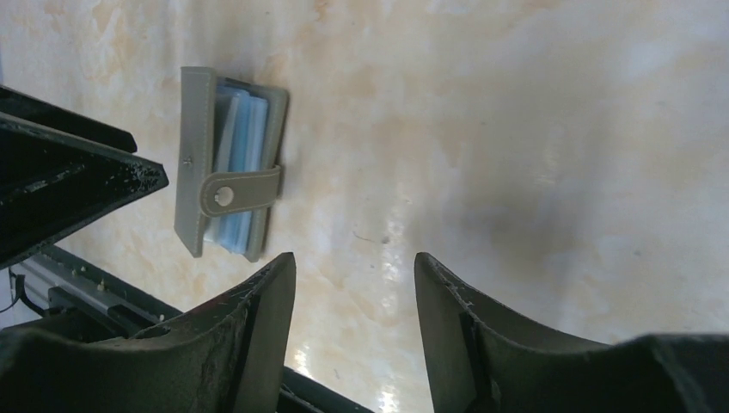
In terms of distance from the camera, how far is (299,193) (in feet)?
0.686

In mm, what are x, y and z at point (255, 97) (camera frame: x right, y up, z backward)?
(-60, 61, -203)

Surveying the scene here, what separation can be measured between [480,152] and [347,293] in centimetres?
9.9

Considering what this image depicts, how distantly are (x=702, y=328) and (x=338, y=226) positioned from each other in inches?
5.80

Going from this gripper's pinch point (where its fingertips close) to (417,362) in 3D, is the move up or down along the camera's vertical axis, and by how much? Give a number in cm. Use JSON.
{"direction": "down", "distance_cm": 5.2}

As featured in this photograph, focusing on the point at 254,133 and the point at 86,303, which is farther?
the point at 86,303

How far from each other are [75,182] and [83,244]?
0.312 meters

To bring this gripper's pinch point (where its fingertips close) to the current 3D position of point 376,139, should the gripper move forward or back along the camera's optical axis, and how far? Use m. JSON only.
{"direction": "forward", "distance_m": 0.028}

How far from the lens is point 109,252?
36.9 centimetres

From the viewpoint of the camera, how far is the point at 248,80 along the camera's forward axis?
0.225 m

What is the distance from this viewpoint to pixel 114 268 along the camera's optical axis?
1.200 feet

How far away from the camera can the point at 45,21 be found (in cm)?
39.9

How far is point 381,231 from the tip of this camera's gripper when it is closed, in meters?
0.035

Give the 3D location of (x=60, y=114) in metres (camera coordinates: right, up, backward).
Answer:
(-0.168, 0.052, -0.203)

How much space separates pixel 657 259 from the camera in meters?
0.120

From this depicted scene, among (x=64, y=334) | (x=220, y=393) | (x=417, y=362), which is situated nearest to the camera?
(x=220, y=393)

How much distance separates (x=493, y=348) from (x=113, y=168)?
17.8 cm

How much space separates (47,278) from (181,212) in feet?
1.342

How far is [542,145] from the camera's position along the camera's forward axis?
0.136 m

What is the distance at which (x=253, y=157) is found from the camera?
20.8 centimetres

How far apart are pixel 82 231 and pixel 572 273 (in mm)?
475

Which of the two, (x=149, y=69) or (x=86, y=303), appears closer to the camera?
(x=149, y=69)

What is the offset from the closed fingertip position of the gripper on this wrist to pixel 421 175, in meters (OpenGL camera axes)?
(0.029, 0.036, -0.016)

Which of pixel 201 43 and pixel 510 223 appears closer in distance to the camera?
pixel 510 223

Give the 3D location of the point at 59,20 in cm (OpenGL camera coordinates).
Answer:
(-31.4, 19.4, -37.9)

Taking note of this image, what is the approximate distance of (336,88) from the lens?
18.7 centimetres

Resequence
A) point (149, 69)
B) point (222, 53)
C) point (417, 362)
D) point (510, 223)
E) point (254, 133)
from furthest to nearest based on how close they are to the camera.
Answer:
point (149, 69), point (222, 53), point (254, 133), point (417, 362), point (510, 223)
